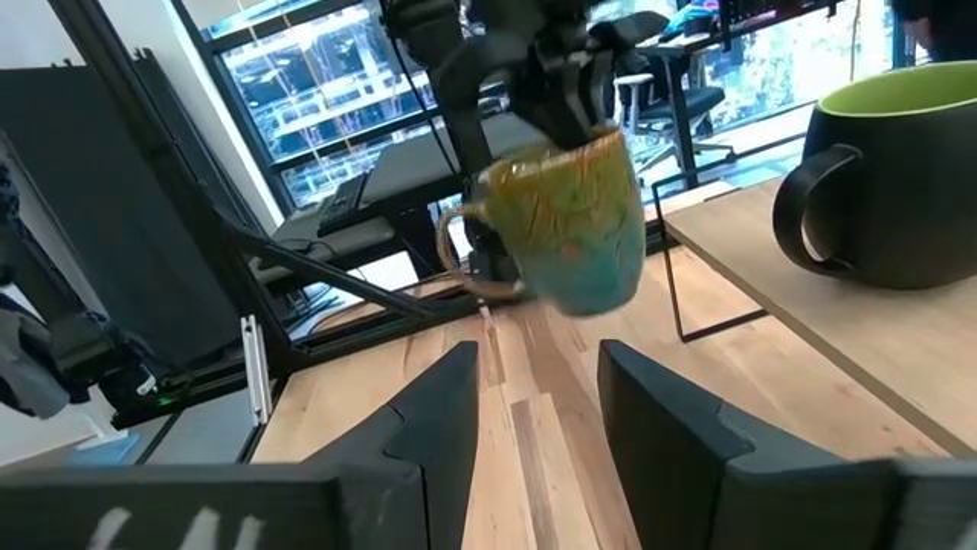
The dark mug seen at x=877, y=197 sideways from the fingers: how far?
right: 18.4 centimetres
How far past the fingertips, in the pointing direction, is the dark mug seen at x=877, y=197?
about 15.4 centimetres
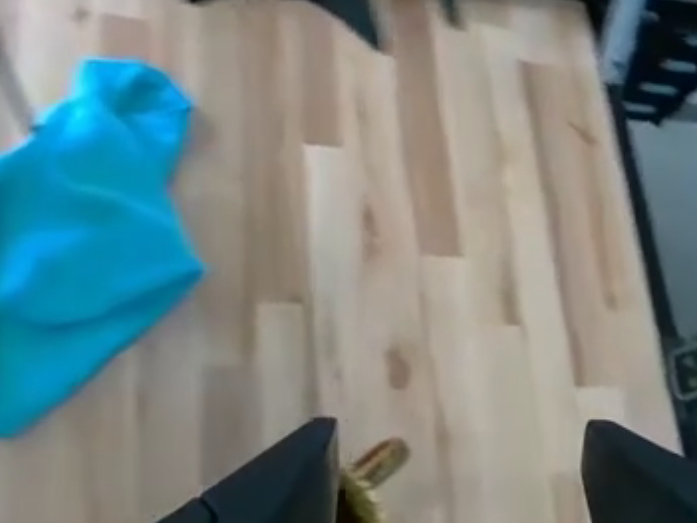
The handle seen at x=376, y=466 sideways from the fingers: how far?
left: 3.6 centimetres
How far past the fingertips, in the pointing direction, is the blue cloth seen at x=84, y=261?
about 34.1 centimetres
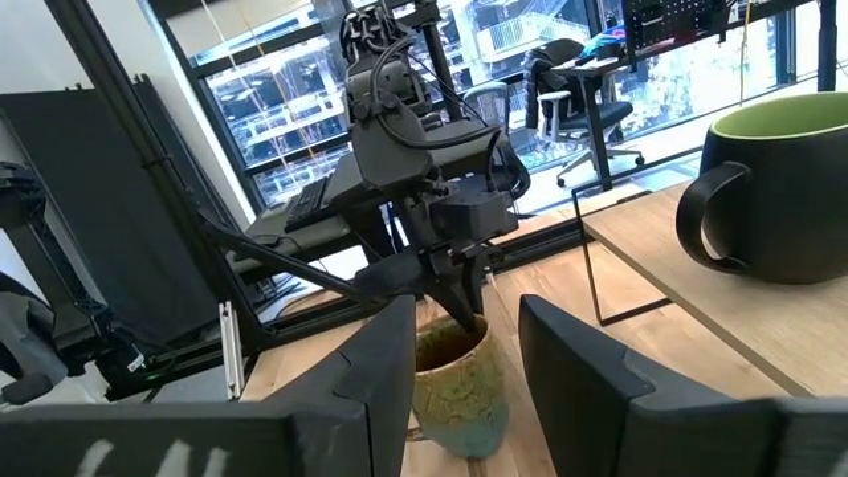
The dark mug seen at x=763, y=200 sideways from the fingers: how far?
right: 18.8 centimetres
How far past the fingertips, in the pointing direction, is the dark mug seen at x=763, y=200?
about 15.1 centimetres
